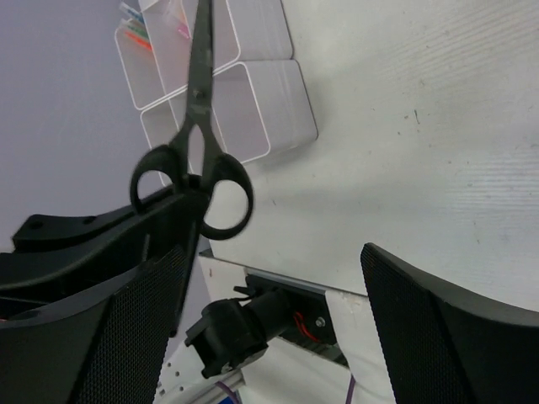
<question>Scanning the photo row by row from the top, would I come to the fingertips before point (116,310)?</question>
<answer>yes</answer>
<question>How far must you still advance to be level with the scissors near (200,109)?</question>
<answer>about 0.052m</answer>
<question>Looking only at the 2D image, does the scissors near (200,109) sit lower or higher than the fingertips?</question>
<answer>higher</answer>
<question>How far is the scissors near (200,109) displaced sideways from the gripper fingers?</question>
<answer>left by 0.034m</answer>
